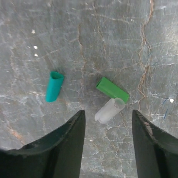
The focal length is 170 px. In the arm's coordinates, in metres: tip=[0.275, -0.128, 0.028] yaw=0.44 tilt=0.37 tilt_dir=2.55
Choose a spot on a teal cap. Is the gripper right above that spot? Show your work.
Teal cap: pixel (54, 86)
Going straight down, the gripper lands at: (110, 106)
Error right in the image ~ -0.053 m
Error up in the image ~ 0.017 m
Image right, in the arm's axes = (cos(yaw), sin(yaw)) = (cos(0.44), sin(0.44)) = (0.905, 0.426)
Image up, in the arm's axes = (-sin(yaw), cos(yaw)) = (-0.426, 0.905)
Move = error right * image right + error up * image up = -0.053 * (0.905, 0.426) + 0.017 * (-0.426, 0.905) = (-0.055, -0.007) m
New position = tip + move = (0.275, -0.128) + (-0.055, -0.007) = (0.220, -0.135) m
Distance to move = sqrt((-0.055)**2 + (-0.007)**2) = 0.055 m
Lined up (within 0.02 m)? 0.055 >= 0.02, so no
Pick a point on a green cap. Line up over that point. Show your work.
Green cap: pixel (112, 89)
Going straight down, the gripper lands at: (110, 106)
Error right in the image ~ 0.002 m
Error up in the image ~ 0.018 m
Image right, in the arm's axes = (cos(yaw), sin(yaw)) = (cos(0.44), sin(0.44)) = (0.905, 0.426)
Image up, in the arm's axes = (-sin(yaw), cos(yaw)) = (-0.426, 0.905)
Move = error right * image right + error up * image up = 0.002 * (0.905, 0.426) + 0.018 * (-0.426, 0.905) = (-0.006, 0.017) m
New position = tip + move = (0.275, -0.128) + (-0.006, 0.017) = (0.269, -0.111) m
Distance to move = sqrt((-0.006)**2 + 0.017**2) = 0.018 m
Lined up already (within 0.02 m)? 0.018 < 0.02, so yes
